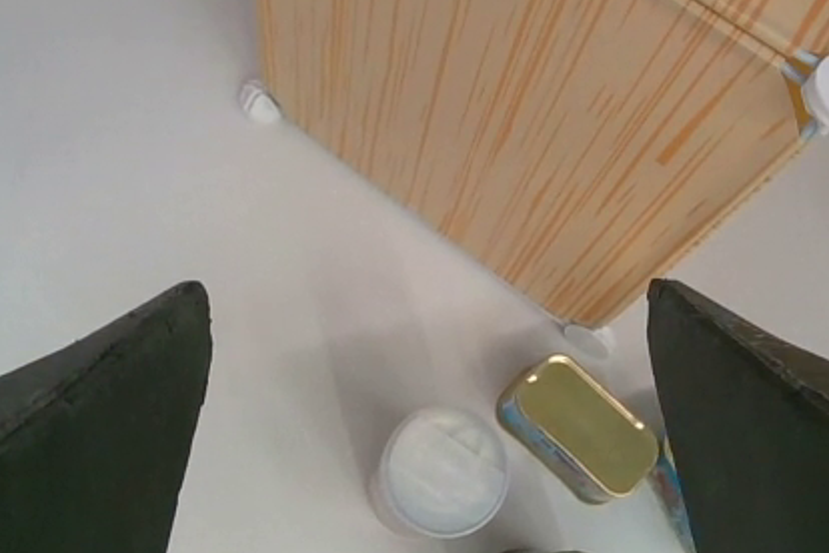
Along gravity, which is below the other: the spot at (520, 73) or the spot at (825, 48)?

spot at (520, 73)

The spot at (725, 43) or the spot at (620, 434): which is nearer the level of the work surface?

spot at (620, 434)

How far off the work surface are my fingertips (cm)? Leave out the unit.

39.2

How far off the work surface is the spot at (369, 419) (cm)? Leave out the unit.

0.0

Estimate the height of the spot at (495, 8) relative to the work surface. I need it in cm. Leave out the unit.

24.9

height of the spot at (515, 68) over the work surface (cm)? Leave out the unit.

22.0

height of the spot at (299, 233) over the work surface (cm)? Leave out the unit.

0.0

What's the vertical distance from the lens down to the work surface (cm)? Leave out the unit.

53.5

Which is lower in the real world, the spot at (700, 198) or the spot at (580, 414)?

spot at (580, 414)

